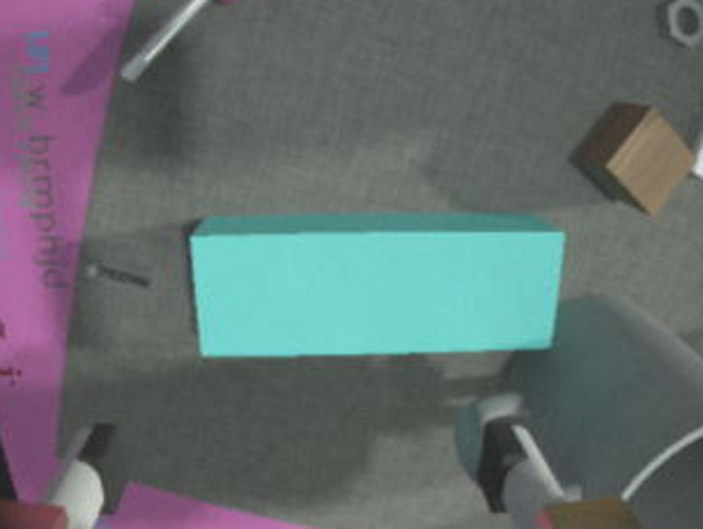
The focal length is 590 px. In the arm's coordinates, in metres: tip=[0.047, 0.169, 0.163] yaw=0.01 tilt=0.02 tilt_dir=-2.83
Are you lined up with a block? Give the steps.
Block: pixel (375, 284)
Going straight down, the gripper lands at: (306, 337)
Offset right in the picture: about 0.024 m
Offset up in the picture: about 0.034 m
Picture right, in the arm's axes = (cos(yaw), sin(yaw)) = (cos(0.01), sin(0.01)) = (1.000, 0.010)
Picture up, in the arm's axes = (-sin(yaw), cos(yaw)) = (-0.010, 1.000)
Move = offset right * picture right + offset up * picture up = 0.024 * (1.000, 0.010) + 0.034 * (-0.010, 1.000) = (0.024, 0.034) m
Target = tip + move = (0.047, 0.169) + (0.024, 0.034) = (0.071, 0.203) m
Length of the move = sqrt(0.024^2 + 0.034^2) = 0.042 m
Lined up (within 0.02 m)? 0.042 >= 0.02, so no
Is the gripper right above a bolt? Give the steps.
Bolt: pixel (102, 272)
Going straight down, the gripper lands at: (306, 337)
Offset right in the picture: about -0.084 m
Offset up in the picture: about 0.030 m
Picture right, in the arm's axes = (cos(yaw), sin(yaw)) = (cos(0.01), sin(0.01)) = (1.000, 0.010)
Picture up, in the arm's axes = (-sin(yaw), cos(yaw)) = (-0.010, 1.000)
Move = offset right * picture right + offset up * picture up = -0.084 * (1.000, 0.010) + 0.030 * (-0.010, 1.000) = (-0.084, 0.029) m
Target = tip + move = (0.047, 0.169) + (-0.084, 0.029) = (-0.037, 0.198) m
Length of the move = sqrt((-0.084)^2 + 0.029^2) = 0.089 m
Lined up (within 0.02 m)? 0.089 >= 0.02, so no
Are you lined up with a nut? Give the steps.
Nut: pixel (690, 19)
Going straight down, the gripper lands at: (306, 337)
Offset right in the picture: about 0.159 m
Offset up in the picture: about 0.142 m
Picture right, in the arm's axes = (cos(yaw), sin(yaw)) = (cos(0.01), sin(0.01)) = (1.000, 0.010)
Picture up, in the arm's axes = (-sin(yaw), cos(yaw)) = (-0.010, 1.000)
Move = offset right * picture right + offset up * picture up = 0.159 * (1.000, 0.010) + 0.142 * (-0.010, 1.000) = (0.158, 0.144) m
Target = tip + move = (0.047, 0.169) + (0.158, 0.144) = (0.205, 0.313) m
Length of the move = sqrt(0.158^2 + 0.144^2) = 0.214 m
Lined up (within 0.02 m)? 0.214 >= 0.02, so no
